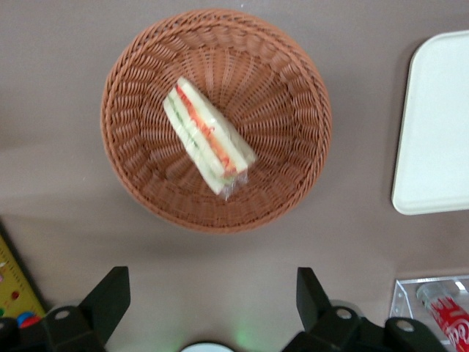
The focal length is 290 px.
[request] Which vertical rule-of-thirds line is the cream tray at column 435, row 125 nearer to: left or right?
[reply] right
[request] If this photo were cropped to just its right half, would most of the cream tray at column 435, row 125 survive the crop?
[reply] yes
